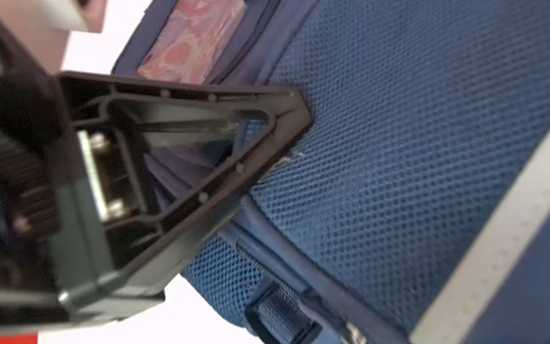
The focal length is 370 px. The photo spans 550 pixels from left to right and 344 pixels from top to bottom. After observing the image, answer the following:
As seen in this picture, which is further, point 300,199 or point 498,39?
point 300,199

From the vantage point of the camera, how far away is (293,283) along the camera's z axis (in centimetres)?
12.7

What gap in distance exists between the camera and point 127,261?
0.111 meters

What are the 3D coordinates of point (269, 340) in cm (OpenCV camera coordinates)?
(-0.1, 6.6, 15.4)

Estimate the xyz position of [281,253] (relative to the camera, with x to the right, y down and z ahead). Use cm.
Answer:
(0.3, 2.6, 12.5)

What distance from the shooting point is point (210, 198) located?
128 millimetres

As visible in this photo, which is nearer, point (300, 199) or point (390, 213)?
point (390, 213)

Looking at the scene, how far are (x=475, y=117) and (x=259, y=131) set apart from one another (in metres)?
0.076

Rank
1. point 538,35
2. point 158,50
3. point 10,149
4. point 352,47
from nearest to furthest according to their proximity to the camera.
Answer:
point 538,35 < point 10,149 < point 352,47 < point 158,50

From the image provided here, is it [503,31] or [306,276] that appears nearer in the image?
[503,31]

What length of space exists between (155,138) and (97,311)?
0.058 metres

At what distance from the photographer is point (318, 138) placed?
130 mm

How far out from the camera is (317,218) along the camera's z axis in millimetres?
119

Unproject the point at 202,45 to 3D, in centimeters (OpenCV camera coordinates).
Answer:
(-3.8, -6.4, 21.0)

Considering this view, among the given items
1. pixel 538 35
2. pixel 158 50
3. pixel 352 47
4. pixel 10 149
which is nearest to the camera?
pixel 538 35

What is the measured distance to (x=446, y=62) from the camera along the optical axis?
105 mm

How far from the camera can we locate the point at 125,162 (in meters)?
0.128

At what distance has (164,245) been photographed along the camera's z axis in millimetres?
118

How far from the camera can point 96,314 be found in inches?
4.47

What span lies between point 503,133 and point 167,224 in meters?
0.102

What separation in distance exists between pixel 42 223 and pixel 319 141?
86mm

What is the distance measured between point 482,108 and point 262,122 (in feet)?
0.250

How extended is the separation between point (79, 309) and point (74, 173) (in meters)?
0.036
